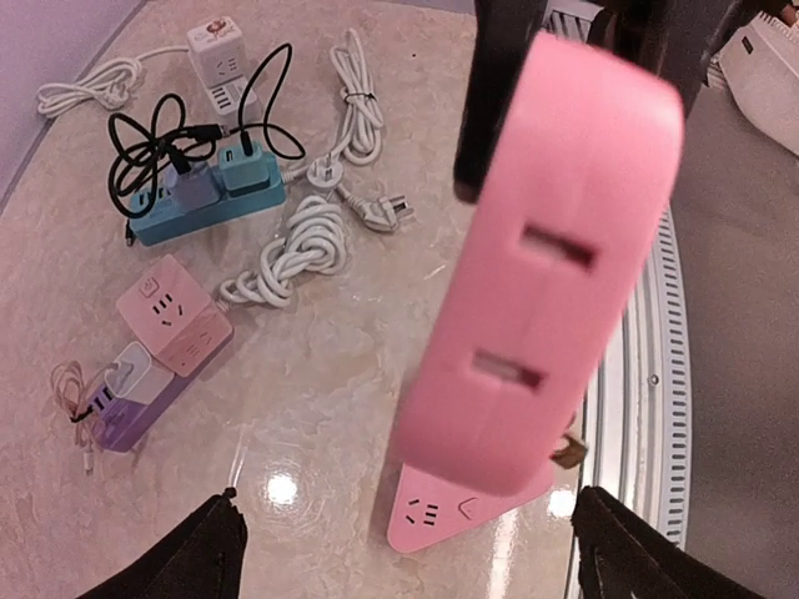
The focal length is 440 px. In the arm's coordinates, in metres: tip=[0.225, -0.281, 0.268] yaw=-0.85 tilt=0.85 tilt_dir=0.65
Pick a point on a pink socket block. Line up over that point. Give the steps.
Pink socket block: pixel (581, 177)
Where the gripper would land: (380, 488)
Gap right in the image ≈ 0.010 m
Gap up in the image ≈ 0.033 m
Image right, in the arm's axes = (cos(yaw), sin(yaw)) = (cos(-0.85), sin(-0.85)) = (0.660, -0.751)
Image up, in the arm's axes = (-sin(yaw), cos(yaw)) = (0.751, 0.660)
Move = gap right * image right + gap up * image up = 0.010 * (0.660, -0.751) + 0.033 * (0.751, 0.660) = (0.031, 0.014) m
Target = tip + move = (0.225, -0.281) + (0.031, 0.014) = (0.256, -0.267) m
Distance to move = sqrt(0.031^2 + 0.014^2) = 0.034 m
Lined up to begin with (within 0.02 m)? 0.034 >= 0.02, so no
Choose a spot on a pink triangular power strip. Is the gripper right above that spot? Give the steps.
Pink triangular power strip: pixel (433, 508)
Where the gripper would land: (380, 488)
Gap right in the image ≈ 0.038 m
Gap up in the image ≈ -0.016 m
Image right, in the arm's axes = (cos(yaw), sin(yaw)) = (cos(-0.85), sin(-0.85)) = (0.660, -0.751)
Image up, in the arm's axes = (-sin(yaw), cos(yaw)) = (0.751, 0.660)
Move = gap right * image right + gap up * image up = 0.038 * (0.660, -0.751) + (-0.016) * (0.751, 0.660) = (0.013, -0.039) m
Target = tip + move = (0.225, -0.281) + (0.013, -0.039) = (0.238, -0.320) m
Distance to move = sqrt(0.013^2 + (-0.039)^2) = 0.041 m
Lined up (within 0.02 m)? 0.041 >= 0.02, so no
